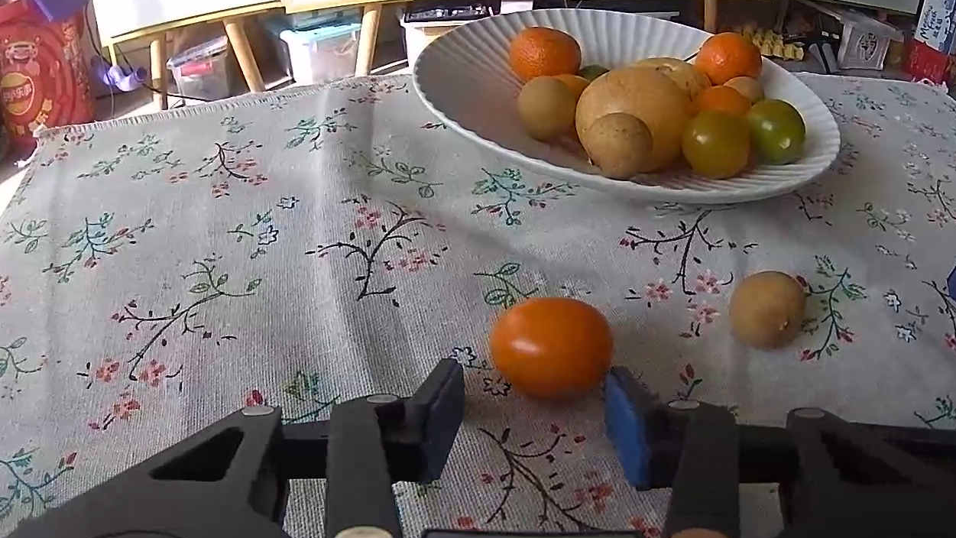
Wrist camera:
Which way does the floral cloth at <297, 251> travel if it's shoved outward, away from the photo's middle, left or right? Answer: left
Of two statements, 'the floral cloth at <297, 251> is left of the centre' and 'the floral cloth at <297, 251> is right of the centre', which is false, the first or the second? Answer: the second
